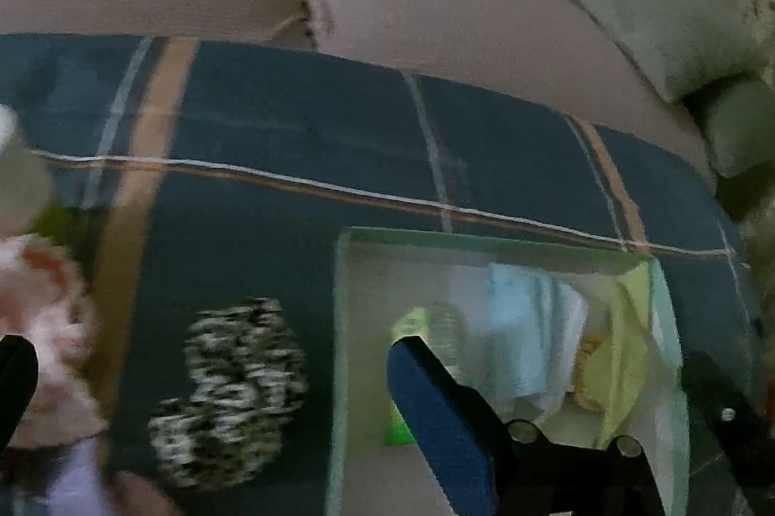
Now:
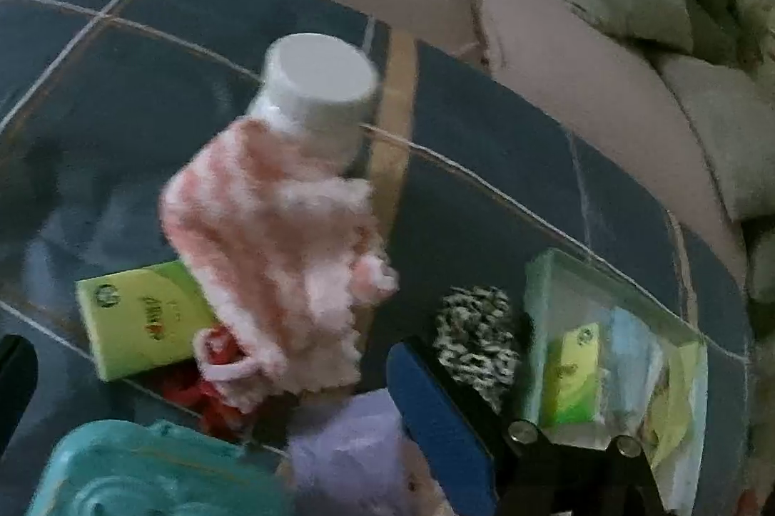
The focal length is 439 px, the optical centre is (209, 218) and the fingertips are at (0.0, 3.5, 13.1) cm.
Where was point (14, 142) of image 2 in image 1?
out of view
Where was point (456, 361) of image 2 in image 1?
[214, 395]
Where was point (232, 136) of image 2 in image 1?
out of view
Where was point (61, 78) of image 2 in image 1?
out of view
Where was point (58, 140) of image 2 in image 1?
out of view
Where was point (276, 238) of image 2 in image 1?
out of view
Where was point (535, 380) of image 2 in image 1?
[339, 398]
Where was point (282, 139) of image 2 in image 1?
out of view
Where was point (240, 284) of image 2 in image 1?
out of view
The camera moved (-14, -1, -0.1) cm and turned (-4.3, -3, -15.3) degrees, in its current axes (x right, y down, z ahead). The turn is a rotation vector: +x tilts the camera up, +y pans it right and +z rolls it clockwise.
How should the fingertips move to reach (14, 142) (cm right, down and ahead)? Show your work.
Match in image 1: out of view, so can't triangulate
Depth ≈ 24.2 cm
Right of the camera ≈ -11.7 cm
Down from the camera ≈ -4.6 cm
Offset = (right, down, depth) − fingertips = (-11.7, -4.6, 24.2) − (0.0, 3.5, 13.1) = (-11.7, -8.1, 11.1) cm
Between the fingers? no
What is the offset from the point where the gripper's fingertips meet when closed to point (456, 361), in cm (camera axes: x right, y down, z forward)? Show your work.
Match in image 1: (214, 395)
Lens distortion: too large to triangulate
Depth ≈ 19.8 cm
Right of the camera ≈ 13.2 cm
Down from the camera ≈ 7.6 cm
Offset = (right, down, depth) − fingertips = (13.2, 7.6, 19.8) − (0.0, 3.5, 13.1) = (13.2, 4.1, 6.7) cm
Between the fingers? no
